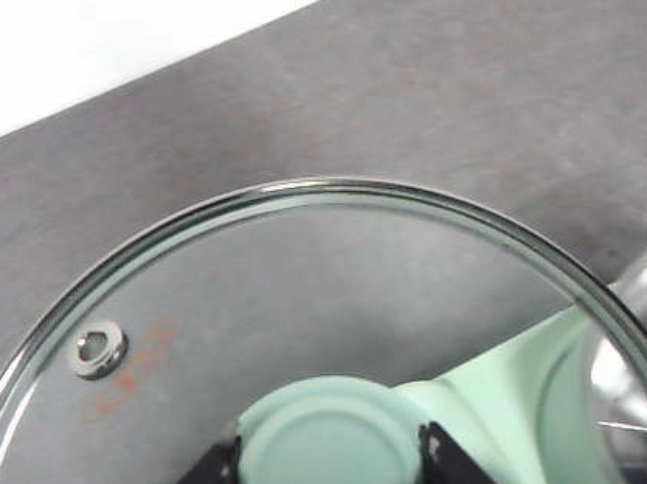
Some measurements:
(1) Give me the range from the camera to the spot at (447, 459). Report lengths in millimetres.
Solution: 103
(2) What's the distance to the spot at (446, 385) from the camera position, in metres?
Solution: 0.356
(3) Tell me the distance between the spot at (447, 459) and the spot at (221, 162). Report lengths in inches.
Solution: 16.1
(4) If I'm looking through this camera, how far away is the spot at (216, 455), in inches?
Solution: 4.2
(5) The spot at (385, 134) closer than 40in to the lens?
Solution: Yes
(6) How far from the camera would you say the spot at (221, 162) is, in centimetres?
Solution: 49.2
